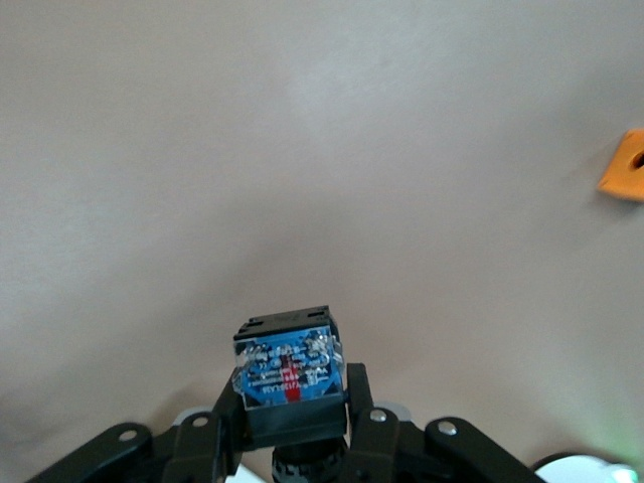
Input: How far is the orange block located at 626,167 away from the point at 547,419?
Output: 34.9 cm
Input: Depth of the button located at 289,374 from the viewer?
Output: 12.6 cm
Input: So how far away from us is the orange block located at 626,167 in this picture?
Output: 43.0 cm
